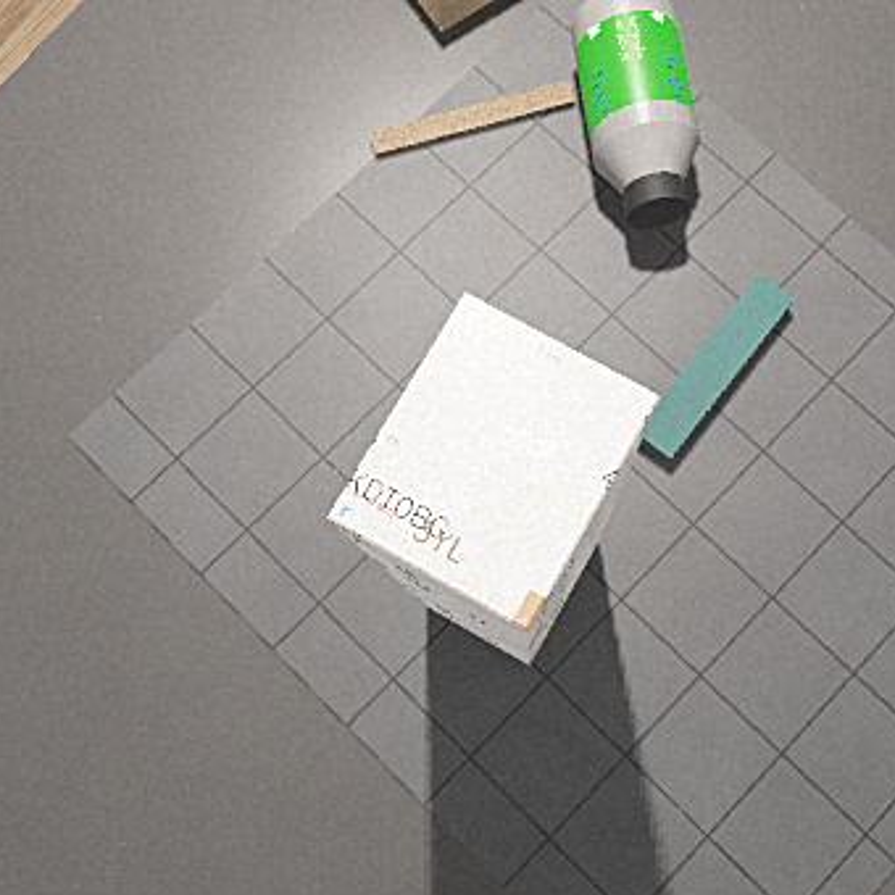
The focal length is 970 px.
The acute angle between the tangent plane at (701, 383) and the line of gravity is 89 degrees.
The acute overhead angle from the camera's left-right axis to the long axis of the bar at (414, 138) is 15 degrees.
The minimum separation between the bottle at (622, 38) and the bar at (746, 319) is 4.6 cm.
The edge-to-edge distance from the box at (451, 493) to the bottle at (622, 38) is 13.9 cm.
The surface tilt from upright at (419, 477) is 90 degrees.
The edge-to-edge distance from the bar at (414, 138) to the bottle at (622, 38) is 0.8 cm.
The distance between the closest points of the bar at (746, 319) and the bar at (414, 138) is 13.3 cm.
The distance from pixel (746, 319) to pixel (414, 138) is 19.2 cm.
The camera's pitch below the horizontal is 75 degrees.
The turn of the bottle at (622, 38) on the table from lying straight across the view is 83 degrees.
